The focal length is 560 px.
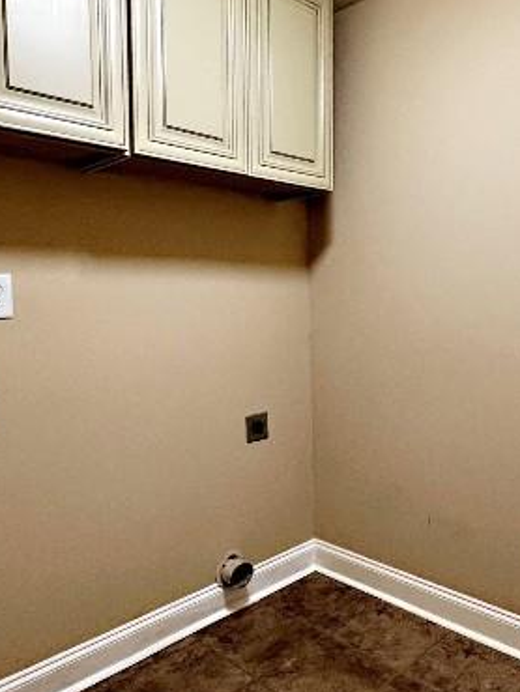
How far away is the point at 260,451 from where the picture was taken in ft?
7.84

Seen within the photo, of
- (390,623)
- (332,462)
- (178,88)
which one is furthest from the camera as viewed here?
(332,462)

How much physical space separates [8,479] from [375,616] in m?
1.40

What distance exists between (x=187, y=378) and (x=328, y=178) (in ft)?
3.15

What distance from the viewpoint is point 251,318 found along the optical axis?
2331 millimetres

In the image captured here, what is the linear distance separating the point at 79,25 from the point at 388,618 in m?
2.23

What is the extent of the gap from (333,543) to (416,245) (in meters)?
1.36

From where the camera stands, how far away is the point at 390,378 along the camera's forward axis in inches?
87.3

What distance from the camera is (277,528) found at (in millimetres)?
2456

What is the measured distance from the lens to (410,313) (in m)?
2.12

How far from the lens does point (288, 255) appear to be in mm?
2449

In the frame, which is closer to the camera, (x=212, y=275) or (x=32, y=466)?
(x=32, y=466)

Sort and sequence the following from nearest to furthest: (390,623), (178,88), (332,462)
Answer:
(178,88) → (390,623) → (332,462)

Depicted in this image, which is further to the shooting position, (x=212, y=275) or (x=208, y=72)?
(x=212, y=275)

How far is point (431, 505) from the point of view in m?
2.11

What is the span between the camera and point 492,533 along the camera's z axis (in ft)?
6.30

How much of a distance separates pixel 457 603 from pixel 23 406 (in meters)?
1.64

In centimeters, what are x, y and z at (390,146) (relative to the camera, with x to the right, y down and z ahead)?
(53, -79, 213)

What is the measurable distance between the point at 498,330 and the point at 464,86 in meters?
0.87

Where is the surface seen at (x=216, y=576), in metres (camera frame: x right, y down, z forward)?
(-0.15, 0.89, 2.25)

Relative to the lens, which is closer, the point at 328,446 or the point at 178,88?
the point at 178,88

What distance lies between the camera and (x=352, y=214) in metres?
2.30

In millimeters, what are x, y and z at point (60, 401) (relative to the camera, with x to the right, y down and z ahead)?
(-601, 169, 1867)
